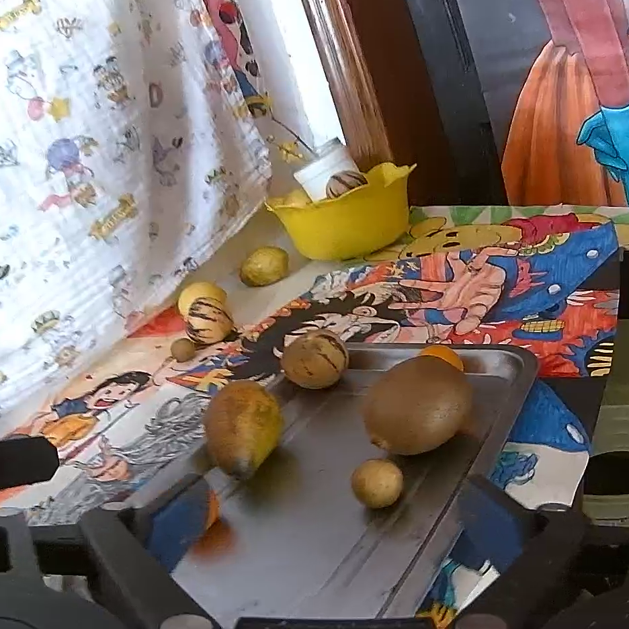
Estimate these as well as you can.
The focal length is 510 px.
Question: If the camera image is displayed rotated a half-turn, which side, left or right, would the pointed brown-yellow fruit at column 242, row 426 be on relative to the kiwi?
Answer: right

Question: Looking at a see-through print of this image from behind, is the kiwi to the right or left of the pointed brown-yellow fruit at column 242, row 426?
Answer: left

